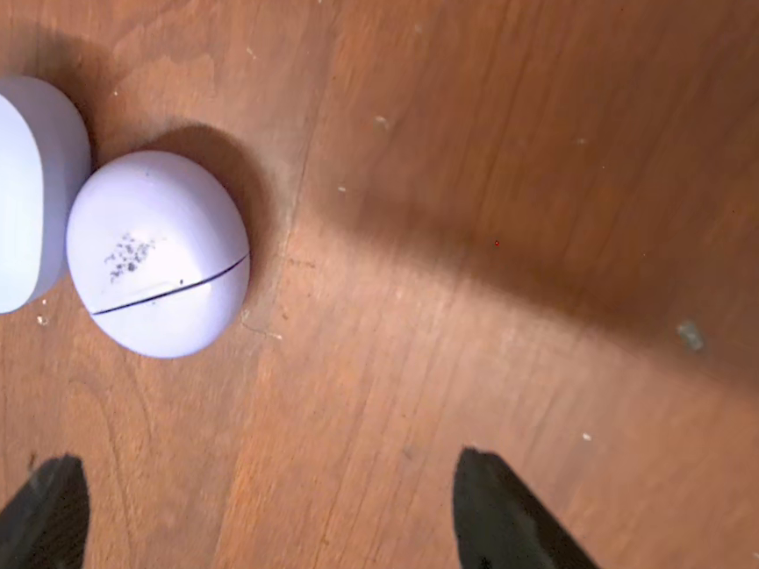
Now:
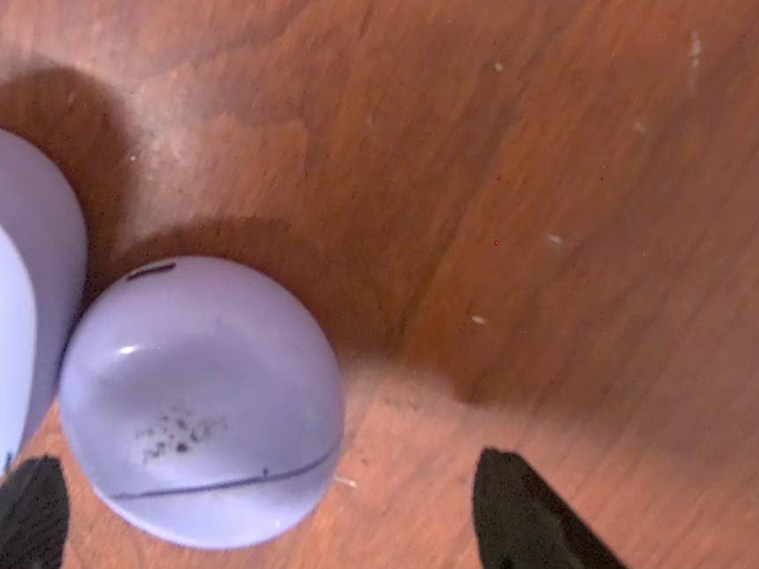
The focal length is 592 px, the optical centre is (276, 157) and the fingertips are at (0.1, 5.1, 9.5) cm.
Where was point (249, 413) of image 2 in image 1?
[172, 242]
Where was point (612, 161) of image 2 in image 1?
[405, 56]
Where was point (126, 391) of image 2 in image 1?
[99, 231]
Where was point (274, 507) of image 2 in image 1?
[187, 310]
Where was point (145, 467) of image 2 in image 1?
[111, 285]
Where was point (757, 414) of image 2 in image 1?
[560, 251]
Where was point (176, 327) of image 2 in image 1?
[130, 191]
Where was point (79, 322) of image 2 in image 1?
[77, 194]
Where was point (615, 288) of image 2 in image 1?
[429, 152]
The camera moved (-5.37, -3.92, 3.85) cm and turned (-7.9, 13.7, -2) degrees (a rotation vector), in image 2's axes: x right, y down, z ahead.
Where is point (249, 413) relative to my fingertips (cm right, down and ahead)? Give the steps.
In image 1: (172, 242)
Lens distortion: small
With the camera's turn undone = (172, 242) rotated by (7.9, -13.7, 2) degrees = (17, 156)
Disparity in y = 156 - 413 = -257 px
Pixels from centre = 156 - 157 = -1 px
Depth = (focal length * move down - pixels from centre * move ahead) / disparity = (592 * (-3.92) - (-1) * 3.85) / (-257) = (-2320.64 - (-3.85)) / (-257) = -2316.79 / (-257) = 9.0 cm
Right of the camera ≈ -0.4 cm
Down from the camera ≈ 3.6 cm
Offset = (right, down, depth) - fingertips = (-0.4, 3.6, 9.0) - (0.1, 5.1, 9.5) = (-0.5, -1.5, -0.5) cm
Between the fingers? maybe
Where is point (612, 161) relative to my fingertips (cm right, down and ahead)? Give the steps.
In image 1: (405, 56)
Lens distortion: small
With the camera's turn undone = (405, 56) rotated by (7.9, -13.7, 2) degrees = (268, -25)
Disparity in x = 268 - 612 = -344 px
Pixels from centre = 268 - 276 = -8 px
Depth = (focal length * move right - pixels from centre * move ahead) / disparity = (592 * (-5.37) - (-8) * 3.85) / (-344) = (-3179.04 - (-30.8)) / (-344) = -3148.24 / (-344) = 9.2 cm
Right of the camera = (x - centre x) * depth / focal length = (612 - 276) * 9.2 / 592 = 5.2 cm
Down from the camera = (y - centre y) * depth / focal length = (161 - 157) * 9.2 / 592 = 0.1 cm
Offset = (right, down, depth) - fingertips = (5.2, 0.1, 9.2) - (0.1, 5.1, 9.5) = (5.1, -5.0, -0.3) cm
Between the fingers? no
